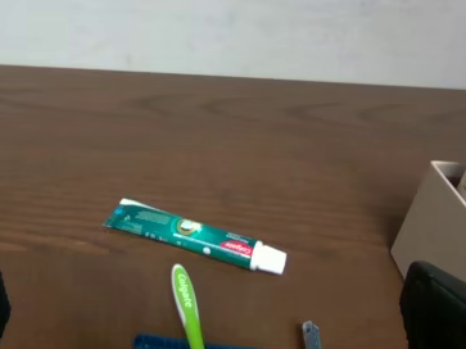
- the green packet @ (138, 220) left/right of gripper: Left.
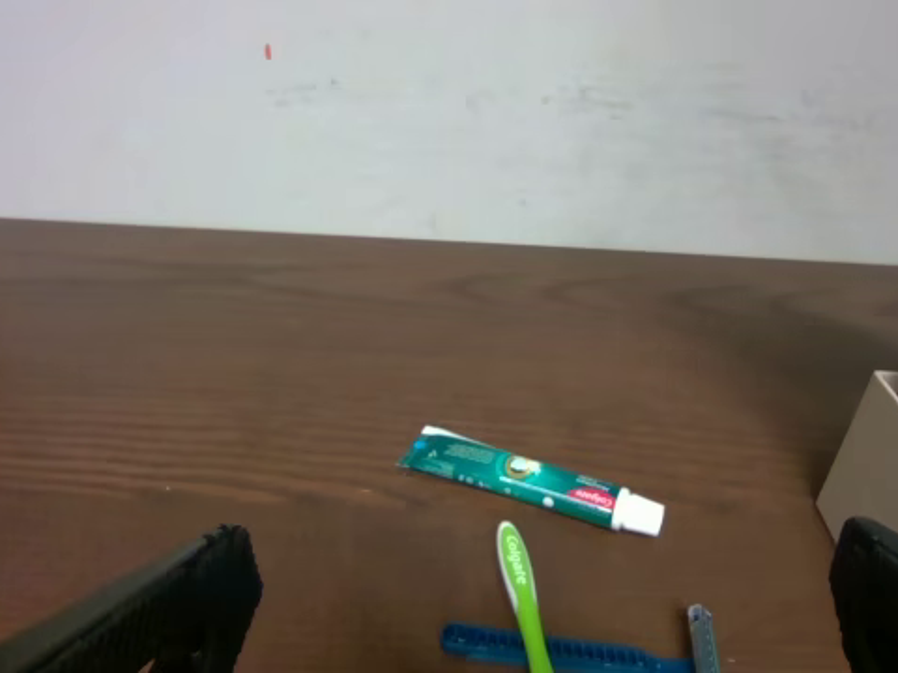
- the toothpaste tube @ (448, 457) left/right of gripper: Left.
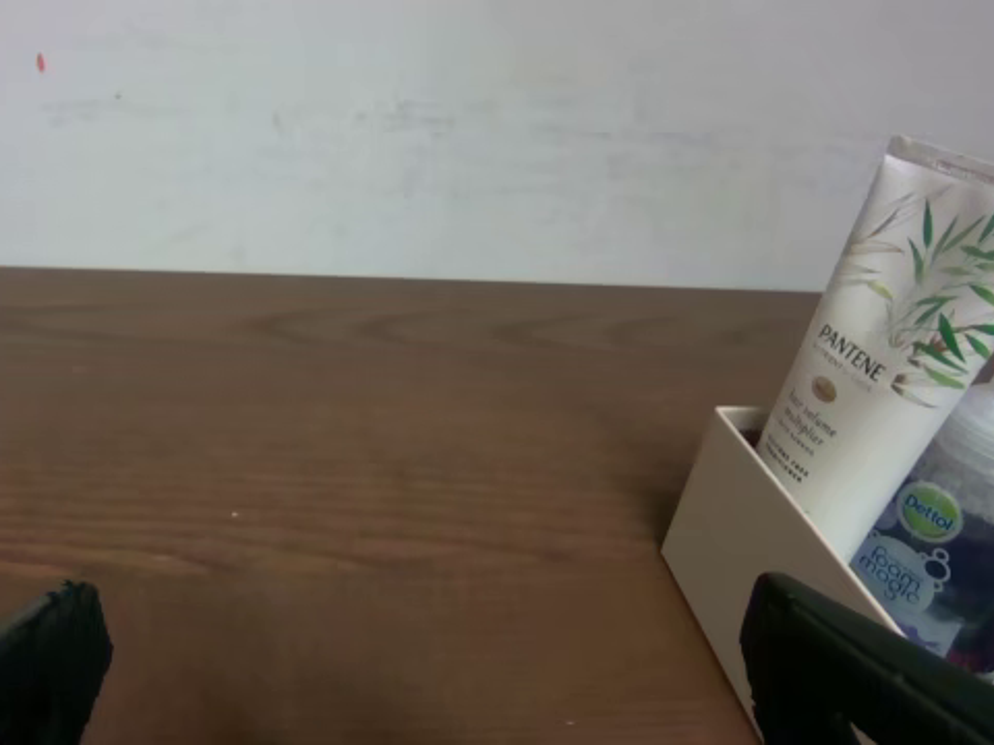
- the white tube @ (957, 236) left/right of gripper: Right.
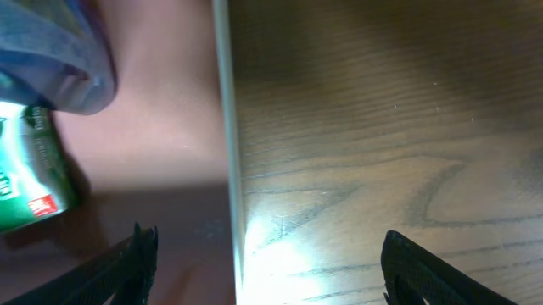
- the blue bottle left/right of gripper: Left.
